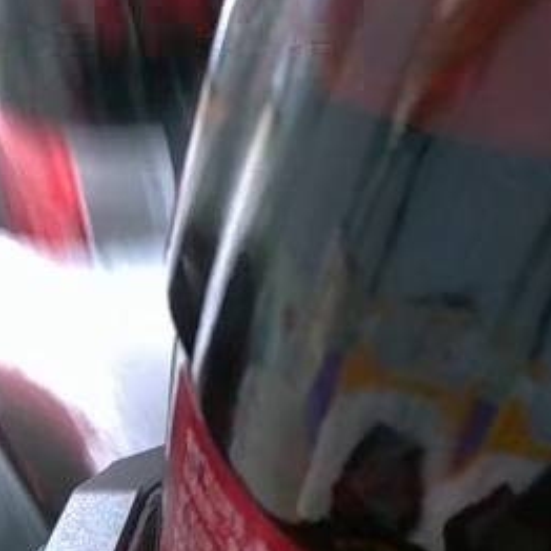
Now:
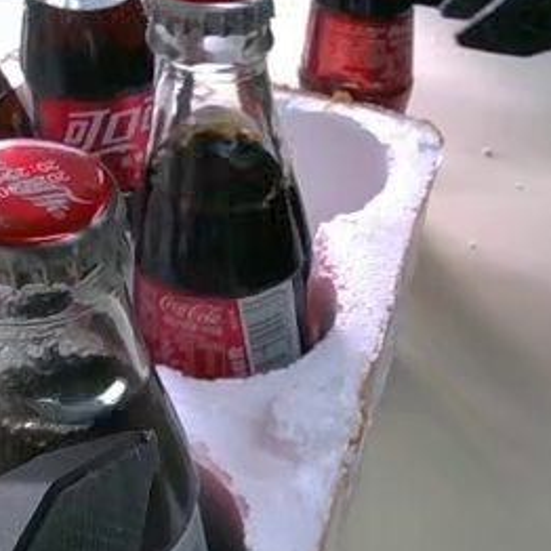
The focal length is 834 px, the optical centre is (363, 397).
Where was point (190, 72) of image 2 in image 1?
out of view
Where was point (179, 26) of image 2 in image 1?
out of view
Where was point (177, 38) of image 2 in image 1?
out of view
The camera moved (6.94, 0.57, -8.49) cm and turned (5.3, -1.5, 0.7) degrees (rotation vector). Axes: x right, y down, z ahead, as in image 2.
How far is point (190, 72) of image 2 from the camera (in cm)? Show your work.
Match in image 1: out of view, so can't triangulate
Depth by eye ≈ 18.1 cm
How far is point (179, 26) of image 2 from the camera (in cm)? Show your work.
Match in image 1: out of view, so can't triangulate
Depth by eye ≈ 17.5 cm
